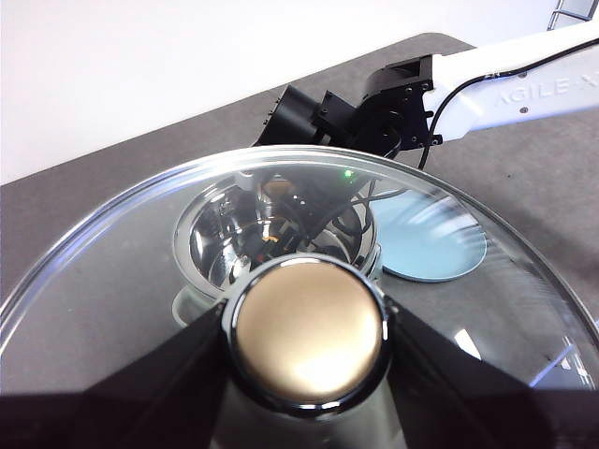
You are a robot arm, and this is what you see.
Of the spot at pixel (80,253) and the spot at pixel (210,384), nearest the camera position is the spot at pixel (210,384).
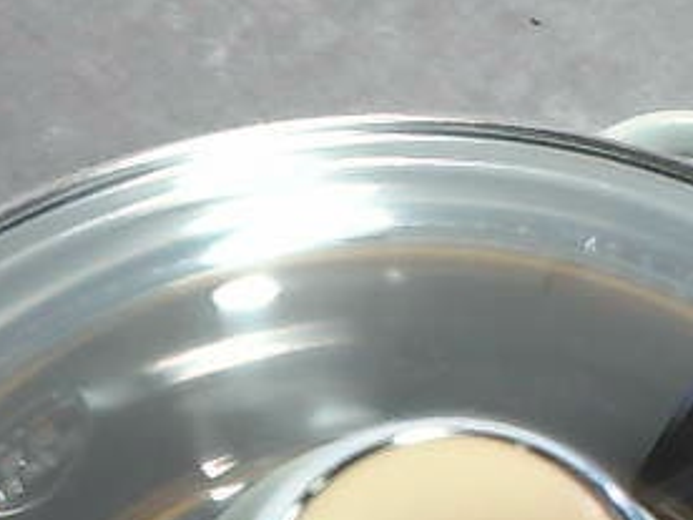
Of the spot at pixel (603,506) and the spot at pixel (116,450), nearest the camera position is the spot at pixel (603,506).
